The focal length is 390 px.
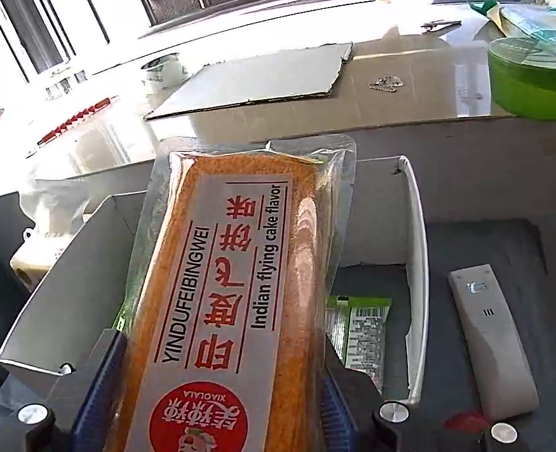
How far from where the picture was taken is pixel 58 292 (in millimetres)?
297

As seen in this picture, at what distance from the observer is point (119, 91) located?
0.718 metres

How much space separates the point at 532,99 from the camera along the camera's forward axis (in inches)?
11.33

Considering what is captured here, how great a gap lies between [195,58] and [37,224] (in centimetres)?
43.5

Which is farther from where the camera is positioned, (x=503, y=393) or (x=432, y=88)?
(x=432, y=88)

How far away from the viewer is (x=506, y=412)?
218mm

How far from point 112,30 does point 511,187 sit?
2.690 ft

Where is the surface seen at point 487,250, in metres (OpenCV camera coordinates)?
(0.214, 0.022, 0.356)

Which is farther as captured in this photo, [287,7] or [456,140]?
[287,7]

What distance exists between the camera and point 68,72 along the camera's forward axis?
0.803 meters

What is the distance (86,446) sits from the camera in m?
0.068

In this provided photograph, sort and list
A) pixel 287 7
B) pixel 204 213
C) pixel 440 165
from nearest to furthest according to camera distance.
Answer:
pixel 204 213 < pixel 440 165 < pixel 287 7

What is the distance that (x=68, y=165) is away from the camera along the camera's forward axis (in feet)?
1.585

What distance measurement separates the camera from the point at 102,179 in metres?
0.436

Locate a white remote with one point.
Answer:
(494, 345)

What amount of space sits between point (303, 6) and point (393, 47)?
260 millimetres

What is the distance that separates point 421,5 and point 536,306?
633mm

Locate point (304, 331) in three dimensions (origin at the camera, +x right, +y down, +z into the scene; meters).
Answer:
(0.008, 0.028, 0.103)
